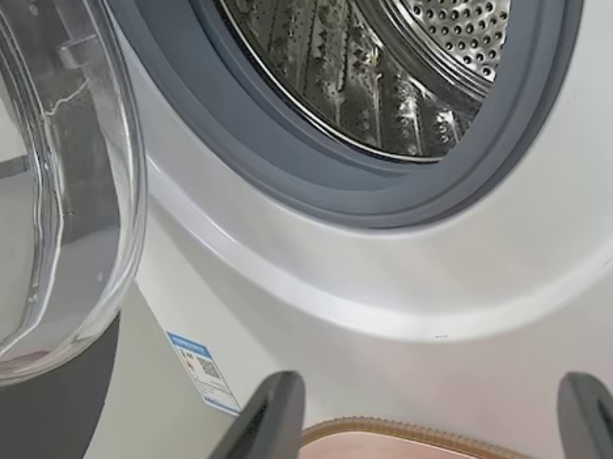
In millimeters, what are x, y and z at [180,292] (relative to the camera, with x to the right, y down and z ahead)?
(-128, 66, 675)

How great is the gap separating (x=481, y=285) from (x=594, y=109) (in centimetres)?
14.5

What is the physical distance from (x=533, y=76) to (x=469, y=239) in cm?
12.0

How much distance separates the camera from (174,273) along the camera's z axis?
2.167ft

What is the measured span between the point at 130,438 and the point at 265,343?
0.370 metres

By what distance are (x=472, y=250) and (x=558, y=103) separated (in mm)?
118

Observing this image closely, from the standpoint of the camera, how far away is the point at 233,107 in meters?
0.552

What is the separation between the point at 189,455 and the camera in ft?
2.587

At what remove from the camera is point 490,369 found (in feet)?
1.408

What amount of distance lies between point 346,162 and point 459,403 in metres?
0.216

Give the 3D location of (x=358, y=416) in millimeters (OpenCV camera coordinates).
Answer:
(44, 171, 569)

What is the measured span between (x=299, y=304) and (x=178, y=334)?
0.236 meters

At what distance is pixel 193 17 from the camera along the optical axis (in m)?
0.564

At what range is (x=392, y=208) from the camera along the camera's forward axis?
1.467ft

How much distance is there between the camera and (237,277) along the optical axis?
1.905 ft

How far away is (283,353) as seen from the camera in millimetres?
596

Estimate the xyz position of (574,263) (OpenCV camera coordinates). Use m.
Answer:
(0.155, 0.019, 0.360)

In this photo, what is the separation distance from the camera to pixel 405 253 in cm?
45.9
